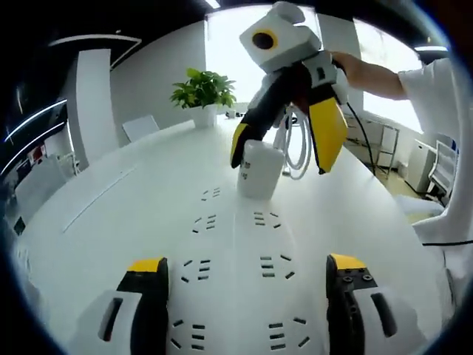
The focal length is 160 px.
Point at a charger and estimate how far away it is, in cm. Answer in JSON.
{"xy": [260, 168], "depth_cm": 12.8}
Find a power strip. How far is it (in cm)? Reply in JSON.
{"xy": [235, 274], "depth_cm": 8.4}
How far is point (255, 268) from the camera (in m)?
0.088
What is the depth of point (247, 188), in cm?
13.7
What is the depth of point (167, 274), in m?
0.085
